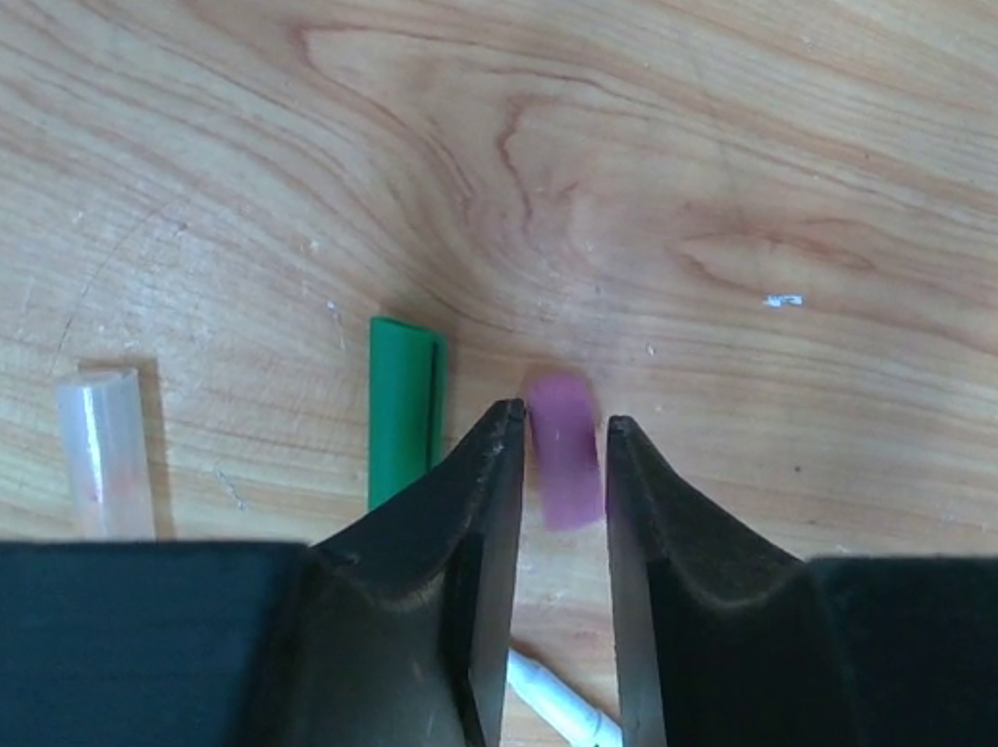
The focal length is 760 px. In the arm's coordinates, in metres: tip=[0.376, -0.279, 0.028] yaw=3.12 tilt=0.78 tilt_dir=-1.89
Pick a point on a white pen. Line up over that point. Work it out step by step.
White pen: pixel (586, 728)
Spot straight below the gripper: (555, 421)
Error right in the image ~ 0.009 m
Error up in the image ~ -0.071 m
Image right, in the arm's axes = (cos(yaw), sin(yaw)) = (cos(3.12), sin(3.12)) = (-1.000, 0.022)
Image up, in the arm's axes = (-sin(yaw), cos(yaw)) = (-0.022, -1.000)
Move = error right * image right + error up * image up = 0.009 * (-1.000, 0.022) + (-0.071) * (-0.022, -1.000) = (-0.007, 0.071) m
New position = tip + move = (0.376, -0.279) + (-0.007, 0.071) = (0.369, -0.208) m
Length of the move = sqrt((-0.007)**2 + 0.071**2) = 0.071 m
Already lined up (within 0.02 m)? 0.071 >= 0.02, so no
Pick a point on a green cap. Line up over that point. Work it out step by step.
Green cap: pixel (407, 353)
Spot straight below the gripper: (555, 421)
Error right in the image ~ -0.030 m
Error up in the image ~ 0.016 m
Image right, in the arm's axes = (cos(yaw), sin(yaw)) = (cos(3.12), sin(3.12)) = (-1.000, 0.022)
Image up, in the arm's axes = (-sin(yaw), cos(yaw)) = (-0.022, -1.000)
Move = error right * image right + error up * image up = -0.030 * (-1.000, 0.022) + 0.016 * (-0.022, -1.000) = (0.030, -0.017) m
New position = tip + move = (0.376, -0.279) + (0.030, -0.017) = (0.406, -0.296) m
Length of the move = sqrt(0.030**2 + (-0.017)**2) = 0.034 m
Already lined up (within 0.02 m)? 0.034 >= 0.02, so no
